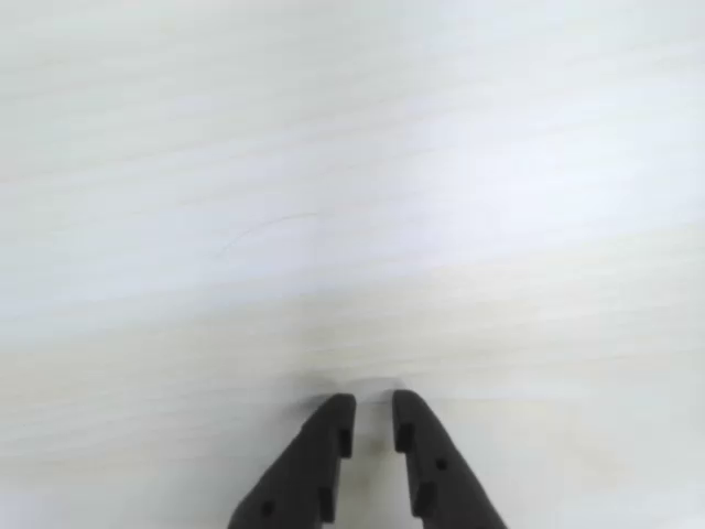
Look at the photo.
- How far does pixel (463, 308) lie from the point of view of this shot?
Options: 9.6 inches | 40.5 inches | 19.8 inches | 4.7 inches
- 4.7 inches
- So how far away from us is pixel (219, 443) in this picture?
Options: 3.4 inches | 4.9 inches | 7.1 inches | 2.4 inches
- 4.9 inches
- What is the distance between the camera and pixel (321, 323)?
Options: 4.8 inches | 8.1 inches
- 4.8 inches
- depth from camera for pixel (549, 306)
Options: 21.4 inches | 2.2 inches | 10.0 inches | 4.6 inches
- 4.6 inches
